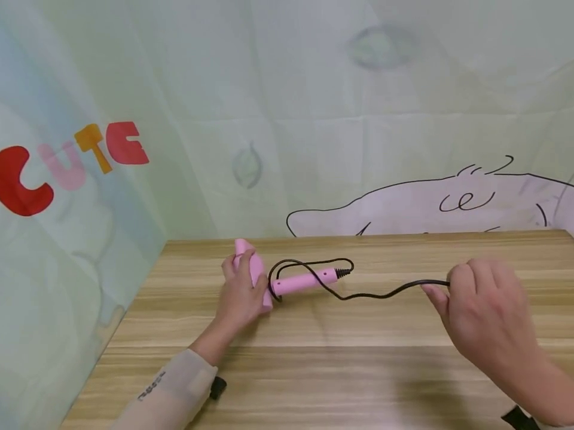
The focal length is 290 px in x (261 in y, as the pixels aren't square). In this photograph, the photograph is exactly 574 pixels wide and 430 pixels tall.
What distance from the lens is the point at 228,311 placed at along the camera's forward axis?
1.518 ft

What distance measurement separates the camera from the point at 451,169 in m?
0.591

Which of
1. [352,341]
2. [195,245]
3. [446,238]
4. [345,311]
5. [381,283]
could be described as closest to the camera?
[352,341]

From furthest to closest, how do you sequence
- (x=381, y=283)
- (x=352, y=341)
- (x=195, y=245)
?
(x=195, y=245)
(x=381, y=283)
(x=352, y=341)

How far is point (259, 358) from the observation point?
1.677 feet

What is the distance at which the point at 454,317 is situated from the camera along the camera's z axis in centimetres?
31.0

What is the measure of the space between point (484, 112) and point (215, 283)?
0.652m

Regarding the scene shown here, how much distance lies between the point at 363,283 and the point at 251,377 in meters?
0.294

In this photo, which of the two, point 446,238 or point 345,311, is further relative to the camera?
point 446,238

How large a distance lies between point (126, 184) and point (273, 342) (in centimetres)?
45.1

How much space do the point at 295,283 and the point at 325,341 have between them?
12.4cm

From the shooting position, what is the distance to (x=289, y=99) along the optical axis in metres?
0.511

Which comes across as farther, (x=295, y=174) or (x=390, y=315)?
(x=295, y=174)

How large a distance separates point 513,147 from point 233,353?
675 mm

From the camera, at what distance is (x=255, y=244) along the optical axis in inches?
29.59

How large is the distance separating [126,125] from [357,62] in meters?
0.437

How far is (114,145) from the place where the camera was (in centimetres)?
57.7

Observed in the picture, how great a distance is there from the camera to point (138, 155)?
0.603 m

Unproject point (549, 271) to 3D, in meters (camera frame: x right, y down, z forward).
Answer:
(0.543, 0.131, 0.583)

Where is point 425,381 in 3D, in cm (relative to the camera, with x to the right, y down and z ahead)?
(21.6, 29.0, 44.7)

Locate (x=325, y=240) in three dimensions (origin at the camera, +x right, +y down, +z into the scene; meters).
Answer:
(0.096, 0.072, 0.727)

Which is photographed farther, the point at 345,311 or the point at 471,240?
the point at 471,240

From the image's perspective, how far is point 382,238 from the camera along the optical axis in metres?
0.708
